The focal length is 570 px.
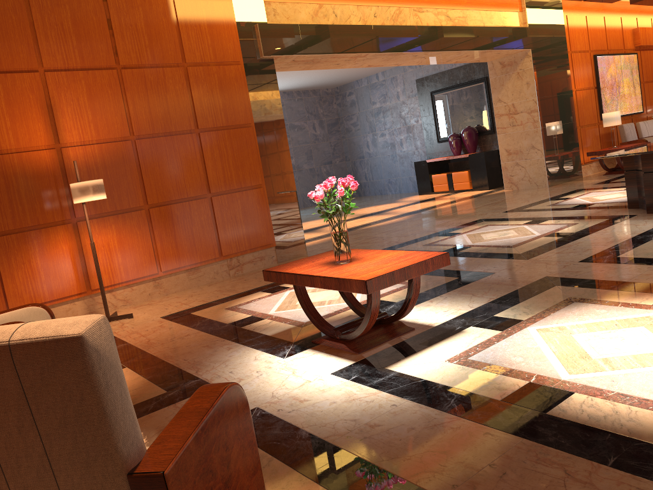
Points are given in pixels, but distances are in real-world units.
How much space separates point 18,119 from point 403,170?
1151 centimetres

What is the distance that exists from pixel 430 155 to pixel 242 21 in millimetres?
8630

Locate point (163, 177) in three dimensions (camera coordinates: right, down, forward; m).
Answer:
(-1.92, -0.53, 6.65)

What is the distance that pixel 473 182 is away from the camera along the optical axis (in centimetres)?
1310

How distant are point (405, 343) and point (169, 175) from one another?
13.4ft

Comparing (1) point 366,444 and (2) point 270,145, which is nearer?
(1) point 366,444

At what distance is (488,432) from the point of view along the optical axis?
7.82 ft

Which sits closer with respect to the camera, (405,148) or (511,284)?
(511,284)

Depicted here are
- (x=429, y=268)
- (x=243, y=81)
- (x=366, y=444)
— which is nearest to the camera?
(x=366, y=444)

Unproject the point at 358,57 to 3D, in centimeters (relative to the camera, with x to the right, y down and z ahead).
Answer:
(49, -254, 869)

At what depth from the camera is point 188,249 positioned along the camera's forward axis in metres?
6.82

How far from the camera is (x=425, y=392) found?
2871 millimetres

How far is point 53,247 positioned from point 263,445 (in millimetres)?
4276

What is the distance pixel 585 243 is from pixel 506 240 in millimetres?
1005

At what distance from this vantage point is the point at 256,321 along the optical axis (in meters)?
4.81

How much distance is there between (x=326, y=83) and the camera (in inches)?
643

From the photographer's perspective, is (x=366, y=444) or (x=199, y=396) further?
(x=366, y=444)

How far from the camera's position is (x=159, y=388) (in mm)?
3581

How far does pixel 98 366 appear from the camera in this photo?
1322mm

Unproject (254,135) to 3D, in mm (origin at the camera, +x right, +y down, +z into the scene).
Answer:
(-941, -1138, 7413)

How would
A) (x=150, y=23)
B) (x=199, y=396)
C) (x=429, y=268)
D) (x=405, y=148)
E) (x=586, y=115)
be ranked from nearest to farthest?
(x=199, y=396)
(x=429, y=268)
(x=150, y=23)
(x=586, y=115)
(x=405, y=148)

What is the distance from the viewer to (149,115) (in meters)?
6.56

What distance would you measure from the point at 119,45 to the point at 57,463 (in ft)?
19.2
